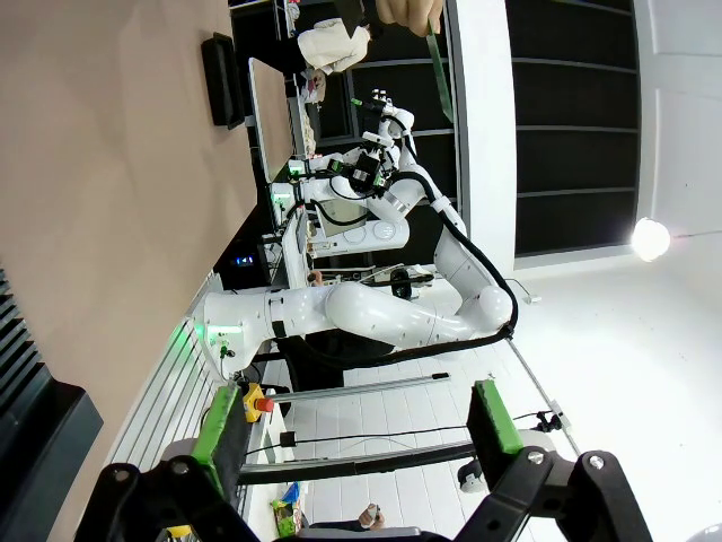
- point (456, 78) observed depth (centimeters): 423.9
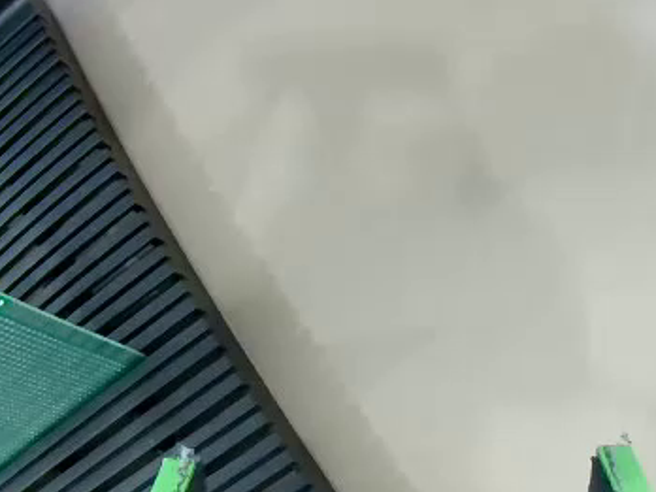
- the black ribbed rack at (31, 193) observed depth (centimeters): 26.6
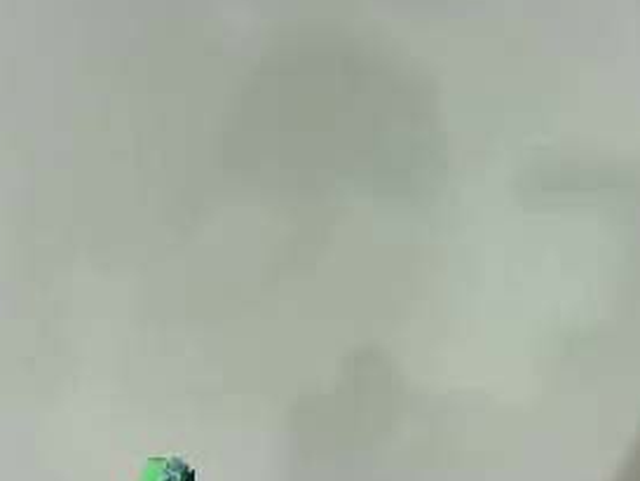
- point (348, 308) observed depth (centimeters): 25.5
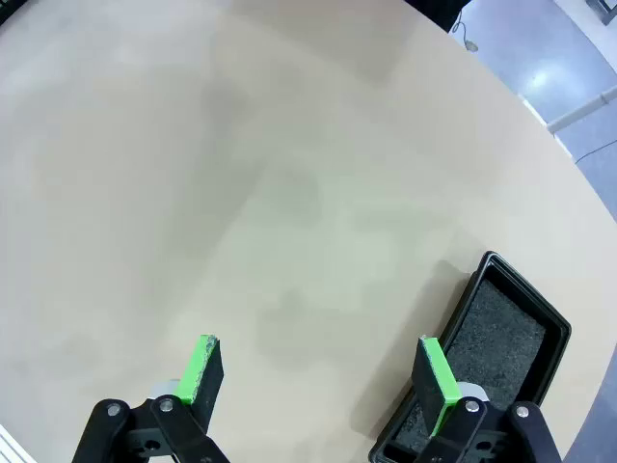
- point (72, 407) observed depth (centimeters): 20.7
